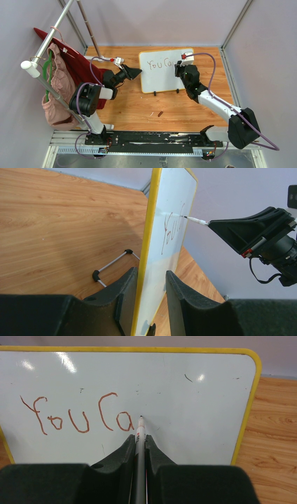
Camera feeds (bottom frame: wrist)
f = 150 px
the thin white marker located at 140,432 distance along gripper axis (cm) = 0.6
